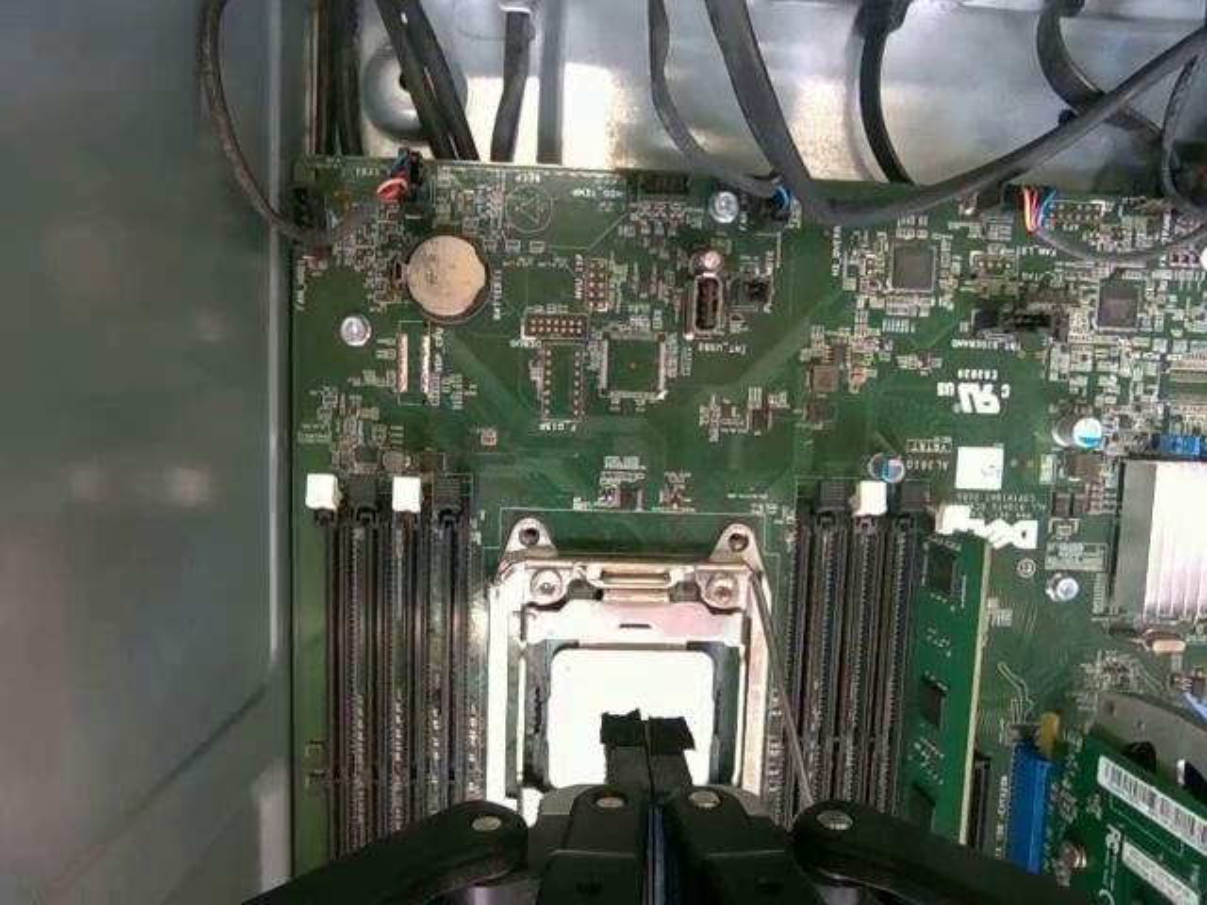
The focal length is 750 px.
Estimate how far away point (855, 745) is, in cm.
20.9
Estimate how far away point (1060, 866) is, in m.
0.196
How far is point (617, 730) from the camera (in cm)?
15.3
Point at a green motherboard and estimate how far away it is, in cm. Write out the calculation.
Pixel: (623, 362)
Endpoints: (297, 515), (1121, 515)
Size in the image = 1121 - 297 = 824 px
Real size: about 22.8 cm
Depth = focal length * real size / size in the image = 750 * 22.8 / 824 = 20.8 cm
